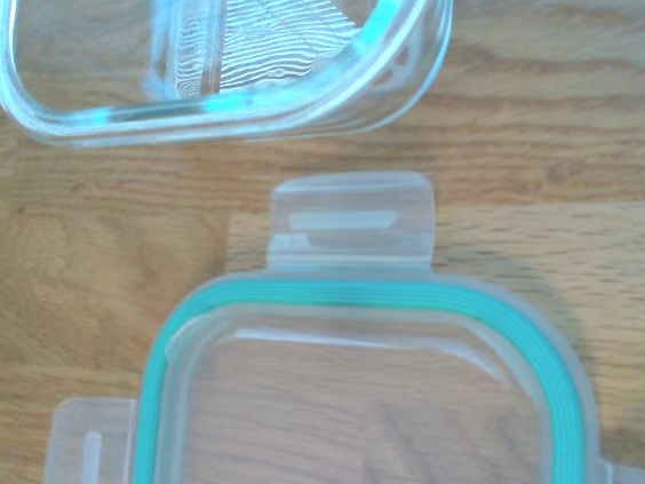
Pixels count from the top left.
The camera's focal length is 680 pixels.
- Distance of point (x=238, y=322) relative to point (x=554, y=314) in millimetres? No need to be exact.
- Around 89 mm
- Estimate depth: point (x=487, y=311). In millimetres, please. No need to be exact.
- Around 165 mm
- What is the depth value of point (x=24, y=123) in millimetres? No need to be exact.
- Around 179 mm
- How far does the camera sit from point (x=554, y=314) in millimetres? No need to be exact.
- Around 162 mm
- Where along the depth axis is point (x=34, y=113), counting from the camera in millimetres? No need to be exact.
- Around 178 mm
